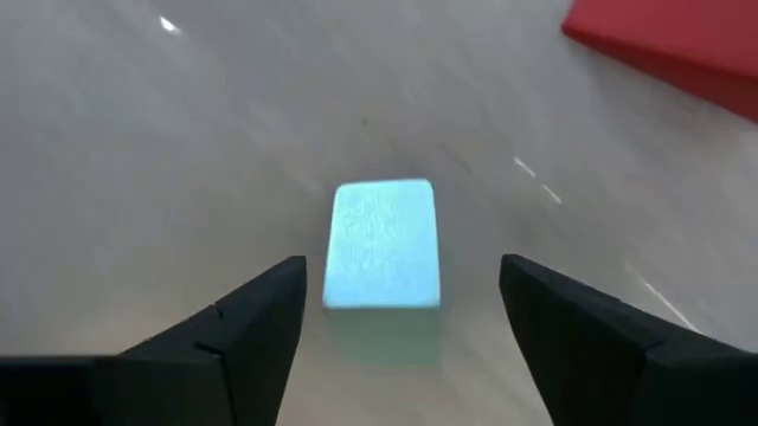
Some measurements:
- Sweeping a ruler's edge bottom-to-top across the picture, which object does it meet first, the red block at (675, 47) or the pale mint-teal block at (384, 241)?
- the pale mint-teal block
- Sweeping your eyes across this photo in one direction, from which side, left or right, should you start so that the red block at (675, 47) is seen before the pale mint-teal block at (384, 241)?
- right
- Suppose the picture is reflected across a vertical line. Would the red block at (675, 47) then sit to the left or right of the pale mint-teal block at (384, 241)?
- left
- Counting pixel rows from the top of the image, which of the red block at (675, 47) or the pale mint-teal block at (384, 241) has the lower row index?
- the red block
